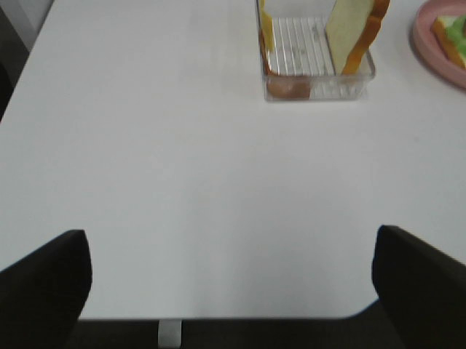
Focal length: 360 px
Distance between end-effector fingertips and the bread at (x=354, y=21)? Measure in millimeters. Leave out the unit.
395
